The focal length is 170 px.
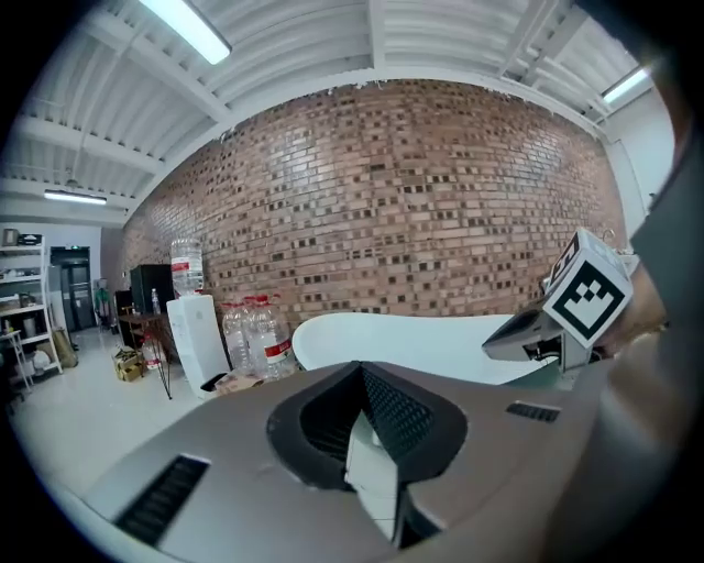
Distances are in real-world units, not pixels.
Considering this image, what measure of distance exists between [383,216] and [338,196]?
319mm

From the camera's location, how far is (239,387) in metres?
0.762

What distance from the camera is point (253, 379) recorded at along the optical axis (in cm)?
85.6

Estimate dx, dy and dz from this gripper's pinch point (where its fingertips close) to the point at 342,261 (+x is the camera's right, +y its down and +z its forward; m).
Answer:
(-0.090, -0.153, 0.931)

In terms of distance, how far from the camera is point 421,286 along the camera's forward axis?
989 millimetres

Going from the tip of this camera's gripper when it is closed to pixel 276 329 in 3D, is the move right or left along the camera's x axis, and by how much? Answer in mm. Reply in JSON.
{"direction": "left", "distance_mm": 462}

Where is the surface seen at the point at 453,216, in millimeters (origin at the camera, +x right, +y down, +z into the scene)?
(614, -383, 929)

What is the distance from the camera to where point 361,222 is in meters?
1.008

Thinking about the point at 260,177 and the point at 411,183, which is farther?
the point at 260,177

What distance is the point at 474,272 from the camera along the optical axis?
937 mm

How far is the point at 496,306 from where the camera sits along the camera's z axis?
92.9 cm

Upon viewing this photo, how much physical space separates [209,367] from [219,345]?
0.199 m

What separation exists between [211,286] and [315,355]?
1.349m

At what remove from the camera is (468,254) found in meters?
0.936

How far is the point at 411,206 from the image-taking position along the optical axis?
959mm

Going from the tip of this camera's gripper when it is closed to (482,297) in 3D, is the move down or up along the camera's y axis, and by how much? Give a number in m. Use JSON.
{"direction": "down", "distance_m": 0.081}

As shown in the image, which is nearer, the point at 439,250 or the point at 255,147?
the point at 439,250

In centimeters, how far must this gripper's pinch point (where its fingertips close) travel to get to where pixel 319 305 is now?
101.2

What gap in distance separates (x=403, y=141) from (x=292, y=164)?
79.6cm

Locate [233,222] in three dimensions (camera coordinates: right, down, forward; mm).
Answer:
(-976, -436, 1131)

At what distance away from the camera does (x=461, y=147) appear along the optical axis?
874 millimetres

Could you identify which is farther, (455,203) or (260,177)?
(260,177)

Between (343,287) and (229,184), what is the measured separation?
1325 mm

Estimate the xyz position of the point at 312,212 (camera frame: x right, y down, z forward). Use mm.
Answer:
(-282, -423, 1043)

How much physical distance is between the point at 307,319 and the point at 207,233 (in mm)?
1208
